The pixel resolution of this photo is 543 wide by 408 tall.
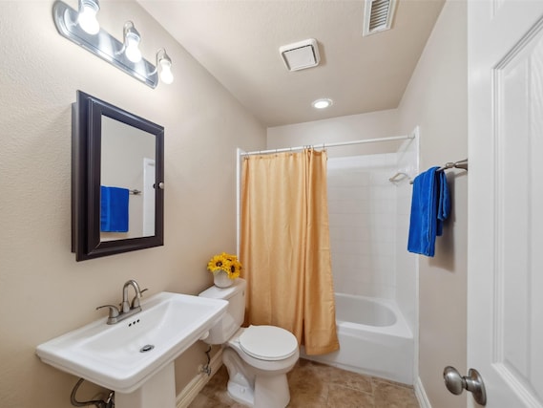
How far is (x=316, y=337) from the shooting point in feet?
6.12

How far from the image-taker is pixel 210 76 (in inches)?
69.8

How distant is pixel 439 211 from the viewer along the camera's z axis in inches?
44.2

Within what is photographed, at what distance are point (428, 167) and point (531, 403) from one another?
1323 millimetres

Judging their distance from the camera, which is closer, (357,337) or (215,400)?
(215,400)

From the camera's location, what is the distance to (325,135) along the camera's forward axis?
2649 millimetres

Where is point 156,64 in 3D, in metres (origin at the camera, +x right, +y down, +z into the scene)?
(-0.65, -0.78, 1.26)

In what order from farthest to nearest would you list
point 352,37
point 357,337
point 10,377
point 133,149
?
point 357,337, point 352,37, point 133,149, point 10,377

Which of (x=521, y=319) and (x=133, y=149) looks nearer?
(x=521, y=319)

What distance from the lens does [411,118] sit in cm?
183

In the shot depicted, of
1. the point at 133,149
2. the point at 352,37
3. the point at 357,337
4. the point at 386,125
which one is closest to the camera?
the point at 133,149

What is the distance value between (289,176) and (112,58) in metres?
1.39

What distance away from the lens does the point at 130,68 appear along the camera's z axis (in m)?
1.12

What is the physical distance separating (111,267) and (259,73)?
5.38ft

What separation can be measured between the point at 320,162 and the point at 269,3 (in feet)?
3.72

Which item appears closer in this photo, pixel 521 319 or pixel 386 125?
pixel 521 319

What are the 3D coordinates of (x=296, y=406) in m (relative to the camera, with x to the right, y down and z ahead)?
(0.17, 1.36, 1.51)

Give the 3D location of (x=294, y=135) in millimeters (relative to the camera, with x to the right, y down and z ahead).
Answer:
(284, -849, 2788)

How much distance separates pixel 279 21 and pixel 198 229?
1.41m

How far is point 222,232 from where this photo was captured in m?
1.95

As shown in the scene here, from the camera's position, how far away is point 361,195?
2.51 metres

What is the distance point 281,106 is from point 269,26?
998 millimetres

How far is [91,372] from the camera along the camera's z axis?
701 mm
